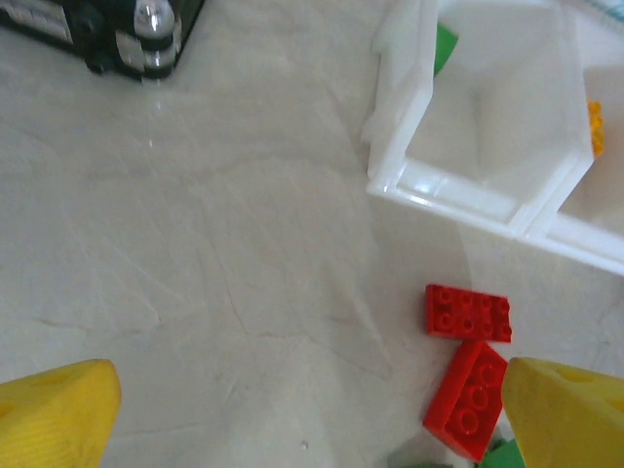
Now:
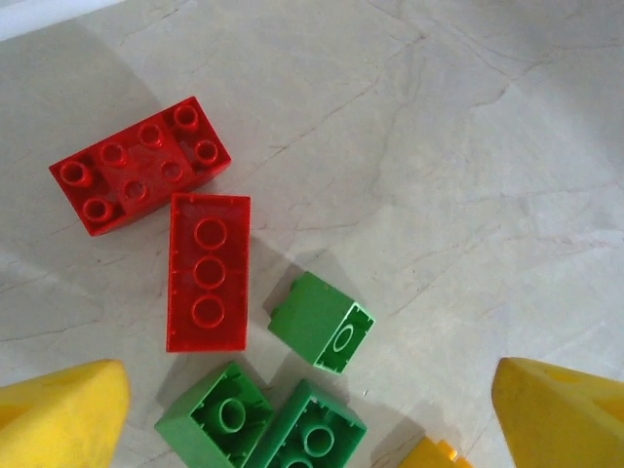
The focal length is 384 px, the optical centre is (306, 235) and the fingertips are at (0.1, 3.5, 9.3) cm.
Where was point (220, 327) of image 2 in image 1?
[471, 436]
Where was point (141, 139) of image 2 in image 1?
[481, 303]
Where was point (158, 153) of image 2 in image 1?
[484, 315]
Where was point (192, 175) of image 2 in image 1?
[491, 337]
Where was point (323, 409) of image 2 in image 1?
out of view
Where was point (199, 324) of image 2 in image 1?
[461, 426]
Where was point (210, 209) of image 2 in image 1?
[493, 361]
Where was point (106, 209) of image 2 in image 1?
[449, 324]
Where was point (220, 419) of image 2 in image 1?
out of view
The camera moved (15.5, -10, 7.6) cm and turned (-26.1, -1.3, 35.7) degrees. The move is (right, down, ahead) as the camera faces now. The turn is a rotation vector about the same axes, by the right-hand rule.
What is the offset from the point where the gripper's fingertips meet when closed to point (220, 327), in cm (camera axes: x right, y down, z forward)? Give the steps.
Same point in image 1: (471, 436)
Lens distortion: small
Without the rotation = (471, 436) rotated by (26.1, 1.3, -35.7) degrees = (502, 131)
Parallax in x = 502 − 220 = 282 px
Pixels from centre = 502 − 306 = 196 px
Depth = (focal length × move right − pixels from centre × move ahead) / parallax = (384 × 15.5 − 196 × 7.6) / 282 = (5952 − 1489.6) / 282 = 4462.4 / 282 = 15.8 cm
Right of the camera = (x − centre x) × depth / focal length = (220 − 306) × 15.8 / 384 = -3.5 cm
Down from the camera = (y − centre y) × depth / focal length = (327 − 235) × 15.8 / 384 = 3.8 cm
Offset = (right, down, depth) − fingertips = (-3.5, 3.8, 15.8) − (0.1, 3.5, 9.3) = (-3.6, 0.3, 6.5) cm
Would closing now pinch that exact spot? no
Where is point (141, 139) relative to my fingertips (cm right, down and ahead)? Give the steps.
Same point in image 1: (481, 303)
Lens distortion: small
Without the rotation = (481, 303) rotated by (26.1, 1.3, -35.7) degrees = (458, 3)
Parallax in x = 458 − 141 = 317 px
Pixels from centre = 458 − 306 = 152 px
Depth = (focal length × move right − pixels from centre × move ahead) / parallax = (384 × 15.5 − 152 × 7.6) / 317 = (5952 − 1155.2) / 317 = 4796.8 / 317 = 15.1 cm
Right of the camera = (x − centre x) × depth / focal length = (141 − 306) × 15.1 / 384 = -6.5 cm
Down from the camera = (y − centre y) × depth / focal length = (139 − 235) × 15.1 / 384 = -3.8 cm
Offset = (right, down, depth) − fingertips = (-6.5, -3.8, 15.1) − (0.1, 3.5, 9.3) = (-6.6, -7.3, 5.8) cm
Would closing now pinch that exact spot? no
